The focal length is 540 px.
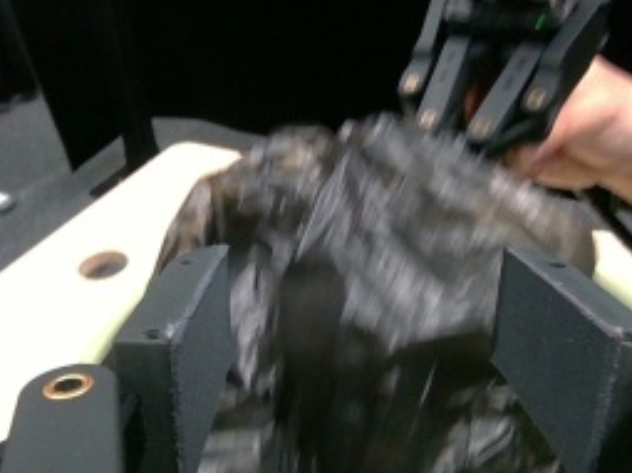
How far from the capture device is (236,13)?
4.894ft

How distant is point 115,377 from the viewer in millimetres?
66

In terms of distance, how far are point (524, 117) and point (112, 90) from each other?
160.5cm

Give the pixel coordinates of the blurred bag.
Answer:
(387, 238)

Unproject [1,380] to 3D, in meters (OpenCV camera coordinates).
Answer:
(-0.249, 0.114, 0.421)

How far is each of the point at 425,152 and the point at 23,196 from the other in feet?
6.424

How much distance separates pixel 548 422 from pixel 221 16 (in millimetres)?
1597

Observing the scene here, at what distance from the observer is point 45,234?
1.670 meters

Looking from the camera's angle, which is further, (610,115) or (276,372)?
(610,115)

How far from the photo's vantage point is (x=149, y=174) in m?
0.667

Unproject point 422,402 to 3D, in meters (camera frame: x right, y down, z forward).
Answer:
(0.029, 0.045, 0.146)

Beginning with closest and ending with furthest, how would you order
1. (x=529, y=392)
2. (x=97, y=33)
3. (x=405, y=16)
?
(x=529, y=392) → (x=405, y=16) → (x=97, y=33)

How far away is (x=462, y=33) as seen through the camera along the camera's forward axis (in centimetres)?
21.5

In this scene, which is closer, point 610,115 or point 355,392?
point 355,392

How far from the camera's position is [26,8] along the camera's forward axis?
1344 mm

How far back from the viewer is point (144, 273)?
519 mm

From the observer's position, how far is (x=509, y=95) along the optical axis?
0.197 meters

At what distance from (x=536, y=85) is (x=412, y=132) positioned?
4.8cm
